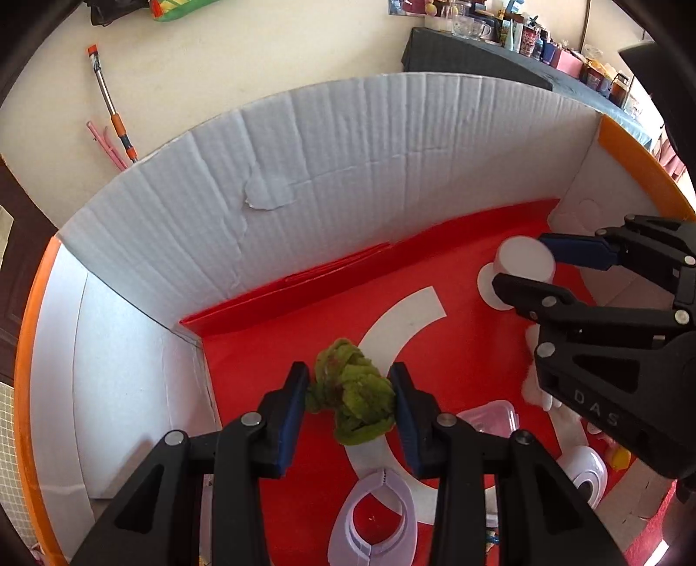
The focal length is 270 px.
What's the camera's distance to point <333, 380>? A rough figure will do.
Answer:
around 4 in
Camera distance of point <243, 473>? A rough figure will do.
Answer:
around 2 in
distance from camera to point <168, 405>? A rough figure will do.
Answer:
around 4 in
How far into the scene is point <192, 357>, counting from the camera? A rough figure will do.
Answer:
around 5 in
